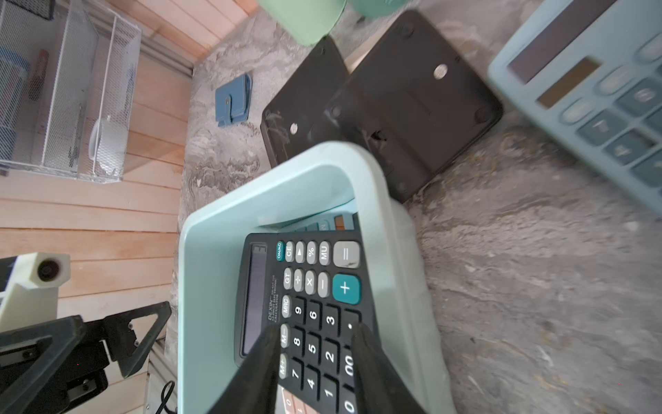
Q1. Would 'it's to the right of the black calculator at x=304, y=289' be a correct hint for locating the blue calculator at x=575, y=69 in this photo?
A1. yes

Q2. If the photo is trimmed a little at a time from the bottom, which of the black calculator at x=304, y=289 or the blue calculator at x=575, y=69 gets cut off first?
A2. the black calculator

